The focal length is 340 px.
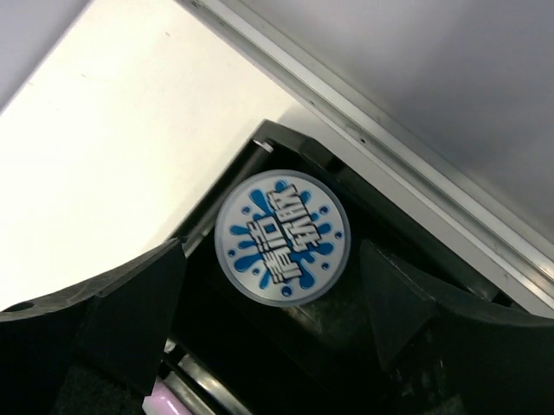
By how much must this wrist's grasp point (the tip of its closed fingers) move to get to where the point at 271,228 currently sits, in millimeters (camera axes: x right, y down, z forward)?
(0, -8, 10)

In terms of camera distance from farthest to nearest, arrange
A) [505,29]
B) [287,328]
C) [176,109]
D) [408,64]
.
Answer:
1. [176,109]
2. [287,328]
3. [408,64]
4. [505,29]

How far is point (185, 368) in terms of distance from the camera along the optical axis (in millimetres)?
154

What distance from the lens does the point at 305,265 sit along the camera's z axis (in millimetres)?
155

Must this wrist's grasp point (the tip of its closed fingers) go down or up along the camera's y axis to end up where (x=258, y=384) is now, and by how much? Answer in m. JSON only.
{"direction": "down", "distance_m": 0.072}

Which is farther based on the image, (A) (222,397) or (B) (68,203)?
(B) (68,203)

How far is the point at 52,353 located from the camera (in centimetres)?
6.6

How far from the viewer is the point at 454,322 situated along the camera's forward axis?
67 millimetres

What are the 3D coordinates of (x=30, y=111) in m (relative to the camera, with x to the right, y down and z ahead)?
(-0.200, -0.073, 0.265)

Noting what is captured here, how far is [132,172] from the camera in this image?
9.81 inches

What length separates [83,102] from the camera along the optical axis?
25.9 centimetres

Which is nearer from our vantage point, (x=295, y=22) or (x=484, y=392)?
(x=484, y=392)

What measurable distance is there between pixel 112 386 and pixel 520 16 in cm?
18.8

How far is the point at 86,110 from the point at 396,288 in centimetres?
26.2

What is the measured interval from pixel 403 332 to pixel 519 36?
0.129m

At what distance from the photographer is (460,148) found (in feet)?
0.739

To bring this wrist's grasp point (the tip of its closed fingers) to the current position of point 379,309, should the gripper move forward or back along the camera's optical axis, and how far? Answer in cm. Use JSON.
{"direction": "back", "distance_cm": 2.8}

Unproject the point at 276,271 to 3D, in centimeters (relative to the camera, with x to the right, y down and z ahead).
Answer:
(-0.4, 3.1, 15.7)

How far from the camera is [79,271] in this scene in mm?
249

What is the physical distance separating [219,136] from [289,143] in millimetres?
92

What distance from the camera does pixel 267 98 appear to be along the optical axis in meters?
0.239

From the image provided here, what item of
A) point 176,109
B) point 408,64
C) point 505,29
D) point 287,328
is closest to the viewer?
point 505,29

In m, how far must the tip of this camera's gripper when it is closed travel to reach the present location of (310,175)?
0.040

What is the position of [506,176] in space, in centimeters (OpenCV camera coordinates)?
(14.4, -1.8, 21.9)

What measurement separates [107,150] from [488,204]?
11.02 inches

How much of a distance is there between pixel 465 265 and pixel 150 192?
0.205 meters

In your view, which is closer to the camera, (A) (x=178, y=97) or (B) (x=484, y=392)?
(B) (x=484, y=392)
